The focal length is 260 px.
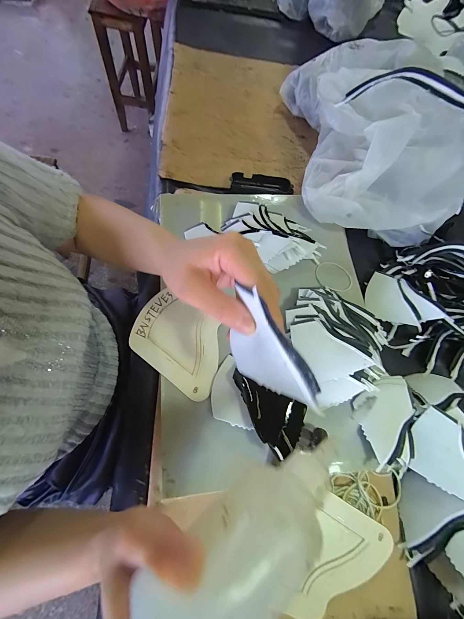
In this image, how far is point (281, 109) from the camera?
1.915 ft

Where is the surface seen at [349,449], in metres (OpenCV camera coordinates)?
(0.139, 0.165, 0.311)

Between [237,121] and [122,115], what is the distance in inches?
47.55

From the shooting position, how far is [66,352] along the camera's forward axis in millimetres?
246

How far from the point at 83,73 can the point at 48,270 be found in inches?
80.54

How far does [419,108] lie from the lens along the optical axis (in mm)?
375

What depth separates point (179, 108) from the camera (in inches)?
21.54

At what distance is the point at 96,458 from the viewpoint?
39.3 centimetres

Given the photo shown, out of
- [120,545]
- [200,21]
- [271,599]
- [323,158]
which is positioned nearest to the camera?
[271,599]

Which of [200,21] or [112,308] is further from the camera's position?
[200,21]

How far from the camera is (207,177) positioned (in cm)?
48.5

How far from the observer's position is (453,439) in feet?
0.985

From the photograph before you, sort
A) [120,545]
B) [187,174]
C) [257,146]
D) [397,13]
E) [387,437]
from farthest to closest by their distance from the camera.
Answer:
1. [397,13]
2. [257,146]
3. [187,174]
4. [387,437]
5. [120,545]

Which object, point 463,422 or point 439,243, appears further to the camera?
point 439,243

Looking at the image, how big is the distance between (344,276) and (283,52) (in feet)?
2.149

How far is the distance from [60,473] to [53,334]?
26.5 centimetres

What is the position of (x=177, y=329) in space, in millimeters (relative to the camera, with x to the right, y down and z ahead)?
(-70, 26, 337)

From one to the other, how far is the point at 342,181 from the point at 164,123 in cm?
37.4

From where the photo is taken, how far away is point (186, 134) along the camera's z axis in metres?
0.529

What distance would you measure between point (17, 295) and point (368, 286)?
1.492 ft

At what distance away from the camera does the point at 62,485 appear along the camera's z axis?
1.221ft

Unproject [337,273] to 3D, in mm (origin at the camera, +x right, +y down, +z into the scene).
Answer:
(156, -53, 393)

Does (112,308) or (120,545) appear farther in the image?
(112,308)
